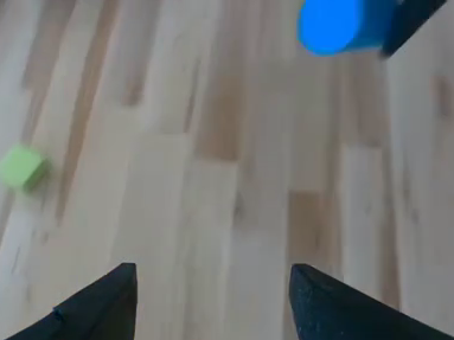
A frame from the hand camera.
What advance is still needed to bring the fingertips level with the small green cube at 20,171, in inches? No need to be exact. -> roughly 8 in
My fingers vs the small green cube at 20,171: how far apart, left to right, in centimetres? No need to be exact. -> left by 14 cm
